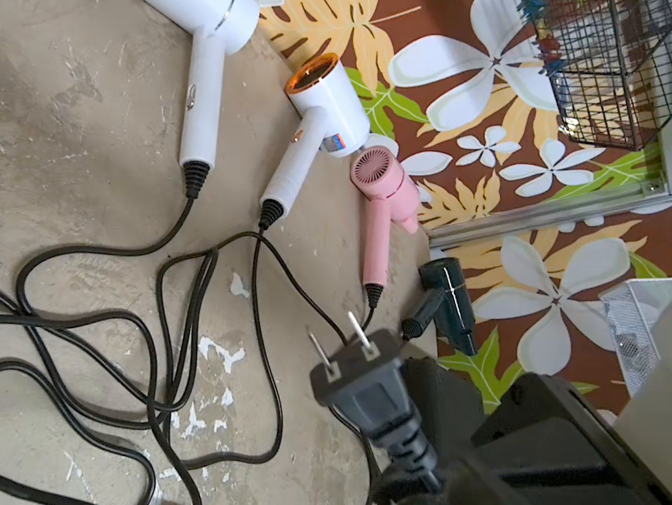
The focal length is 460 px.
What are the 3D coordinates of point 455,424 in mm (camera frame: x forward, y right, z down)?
(707, 151, 218)

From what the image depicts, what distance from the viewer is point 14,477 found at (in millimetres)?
237

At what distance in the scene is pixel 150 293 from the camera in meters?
0.348

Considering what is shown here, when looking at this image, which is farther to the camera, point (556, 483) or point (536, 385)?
point (536, 385)

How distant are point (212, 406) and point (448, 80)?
1.833 feet

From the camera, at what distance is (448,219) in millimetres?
1040

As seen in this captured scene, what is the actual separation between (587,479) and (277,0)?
58.3 cm

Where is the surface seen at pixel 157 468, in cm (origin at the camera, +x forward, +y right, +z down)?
(32.8, -13.3, 14.9)

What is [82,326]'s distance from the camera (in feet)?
0.954

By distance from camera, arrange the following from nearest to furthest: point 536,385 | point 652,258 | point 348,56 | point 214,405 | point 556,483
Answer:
point 556,483 → point 536,385 → point 214,405 → point 348,56 → point 652,258

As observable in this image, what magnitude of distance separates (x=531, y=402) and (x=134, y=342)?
252 mm

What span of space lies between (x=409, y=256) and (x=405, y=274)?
0.153 feet

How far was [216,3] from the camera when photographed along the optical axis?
1.338ft

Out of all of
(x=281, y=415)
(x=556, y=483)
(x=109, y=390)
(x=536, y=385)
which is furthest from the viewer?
(x=281, y=415)

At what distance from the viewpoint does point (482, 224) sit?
1.030 m

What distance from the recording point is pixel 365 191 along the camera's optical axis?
28.67 inches

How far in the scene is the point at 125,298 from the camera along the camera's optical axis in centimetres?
32.6

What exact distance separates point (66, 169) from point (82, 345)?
0.119 metres

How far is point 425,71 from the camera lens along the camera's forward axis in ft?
2.324

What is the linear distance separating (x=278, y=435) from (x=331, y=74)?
1.287 feet

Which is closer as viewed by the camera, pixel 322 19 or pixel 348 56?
pixel 322 19

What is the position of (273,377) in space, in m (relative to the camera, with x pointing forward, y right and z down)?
(0.472, -0.067, 0.117)

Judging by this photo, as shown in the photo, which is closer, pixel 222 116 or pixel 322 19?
pixel 222 116
